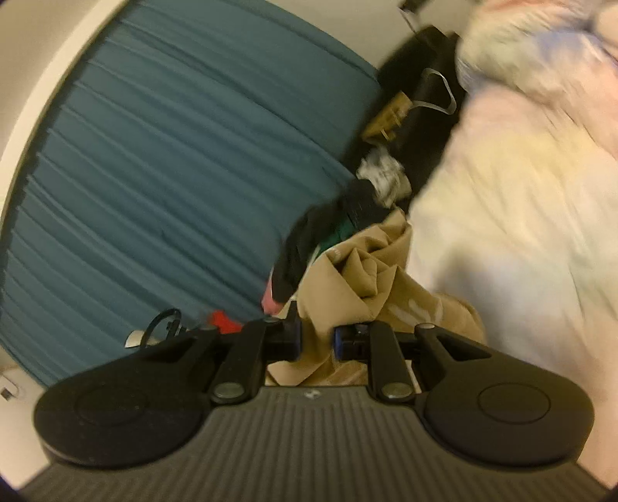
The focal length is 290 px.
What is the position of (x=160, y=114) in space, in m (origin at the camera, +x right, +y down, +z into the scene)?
(-0.839, -0.685, 1.295)

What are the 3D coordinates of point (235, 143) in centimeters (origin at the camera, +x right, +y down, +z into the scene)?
(-40.8, -50.0, 140.1)

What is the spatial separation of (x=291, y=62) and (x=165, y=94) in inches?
28.83

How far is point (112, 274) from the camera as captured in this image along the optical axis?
4.322 ft

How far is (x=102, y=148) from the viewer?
1.238 meters

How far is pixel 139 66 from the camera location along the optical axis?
1216mm

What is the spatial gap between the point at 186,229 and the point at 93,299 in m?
0.765

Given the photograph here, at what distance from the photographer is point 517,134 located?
0.358m

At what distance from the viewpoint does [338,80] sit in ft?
4.877

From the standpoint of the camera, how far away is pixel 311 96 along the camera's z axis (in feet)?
4.792

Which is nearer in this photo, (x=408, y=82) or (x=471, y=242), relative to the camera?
(x=471, y=242)

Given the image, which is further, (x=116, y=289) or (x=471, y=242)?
(x=116, y=289)

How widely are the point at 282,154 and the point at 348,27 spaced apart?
83.4cm

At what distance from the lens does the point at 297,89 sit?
4.718 feet

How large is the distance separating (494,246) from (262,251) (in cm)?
129.4

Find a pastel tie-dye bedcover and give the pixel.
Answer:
(522, 193)

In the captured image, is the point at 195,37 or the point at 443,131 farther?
the point at 195,37

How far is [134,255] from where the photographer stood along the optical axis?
133.7 centimetres

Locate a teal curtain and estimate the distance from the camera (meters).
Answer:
[174,155], 1.349 meters
